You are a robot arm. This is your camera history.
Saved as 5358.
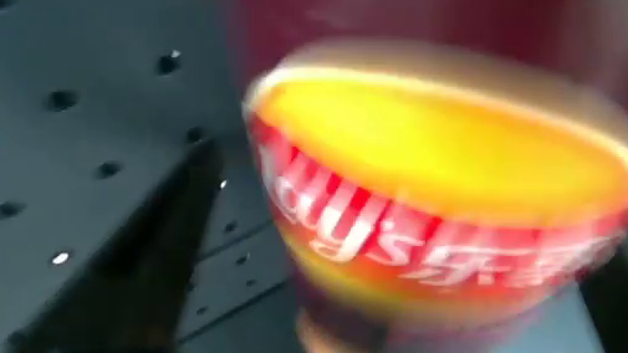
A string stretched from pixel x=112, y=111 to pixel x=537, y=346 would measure 18.4 centimetres.
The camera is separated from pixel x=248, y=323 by 18.0 centimetres.
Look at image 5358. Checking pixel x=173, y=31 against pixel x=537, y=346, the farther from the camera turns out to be pixel x=537, y=346.
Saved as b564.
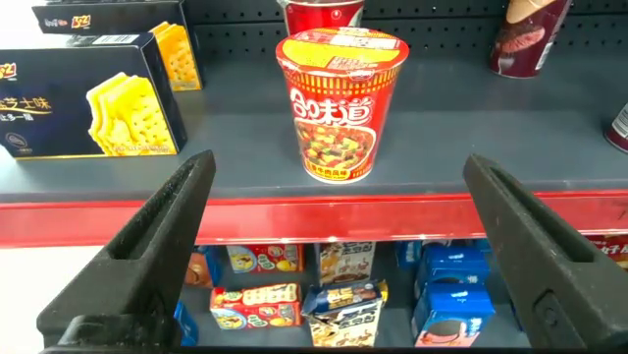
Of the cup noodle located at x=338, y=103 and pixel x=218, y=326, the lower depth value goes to the cup noodle located at x=338, y=103.
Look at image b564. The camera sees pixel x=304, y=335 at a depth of 53.1 centimetres.
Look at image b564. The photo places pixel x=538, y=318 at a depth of 8.1 centimetres.
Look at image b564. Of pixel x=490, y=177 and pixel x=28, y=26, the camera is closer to pixel x=490, y=177.
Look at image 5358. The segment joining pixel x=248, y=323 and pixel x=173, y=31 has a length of 12.8 centimetres.
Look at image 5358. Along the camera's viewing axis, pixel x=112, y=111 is 10.2 centimetres out.
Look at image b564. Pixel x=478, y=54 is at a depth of 46.2 centimetres.
